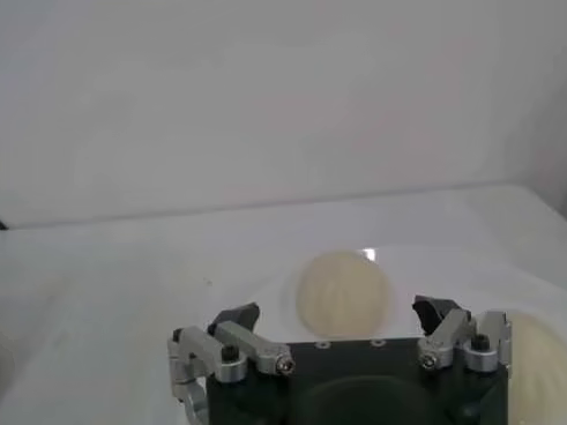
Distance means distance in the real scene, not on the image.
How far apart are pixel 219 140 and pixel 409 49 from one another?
25.7 centimetres

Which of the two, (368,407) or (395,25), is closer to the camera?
(368,407)

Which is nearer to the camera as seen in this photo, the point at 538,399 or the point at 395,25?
the point at 538,399

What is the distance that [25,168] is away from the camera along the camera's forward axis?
520 mm

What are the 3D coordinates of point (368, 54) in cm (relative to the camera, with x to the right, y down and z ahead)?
(10.1, -18.5, 44.3)

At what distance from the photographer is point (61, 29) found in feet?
1.427

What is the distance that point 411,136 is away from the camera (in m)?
0.499

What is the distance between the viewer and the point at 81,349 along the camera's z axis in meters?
0.359

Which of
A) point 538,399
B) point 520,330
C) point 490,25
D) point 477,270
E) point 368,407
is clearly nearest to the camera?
point 368,407

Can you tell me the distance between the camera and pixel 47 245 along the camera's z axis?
533mm

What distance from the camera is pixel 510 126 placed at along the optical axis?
1.615 feet

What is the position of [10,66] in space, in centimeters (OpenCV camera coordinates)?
(-30.5, -16.4, 45.5)

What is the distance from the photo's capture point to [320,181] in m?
0.533

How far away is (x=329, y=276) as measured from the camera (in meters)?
0.378

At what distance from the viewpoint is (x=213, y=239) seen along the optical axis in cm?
49.4

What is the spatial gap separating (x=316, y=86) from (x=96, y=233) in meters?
0.358

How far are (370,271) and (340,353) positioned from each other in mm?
232

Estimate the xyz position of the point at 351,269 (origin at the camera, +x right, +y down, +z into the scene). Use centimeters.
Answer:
(7.0, 5.8, 38.3)

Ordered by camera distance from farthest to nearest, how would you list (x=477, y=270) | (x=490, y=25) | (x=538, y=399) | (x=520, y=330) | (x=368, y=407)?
(x=490, y=25) → (x=477, y=270) → (x=520, y=330) → (x=538, y=399) → (x=368, y=407)

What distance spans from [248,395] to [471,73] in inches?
18.41

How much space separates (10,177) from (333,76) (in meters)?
0.437

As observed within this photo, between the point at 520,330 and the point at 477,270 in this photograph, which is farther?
the point at 477,270

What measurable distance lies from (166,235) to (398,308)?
1.052ft
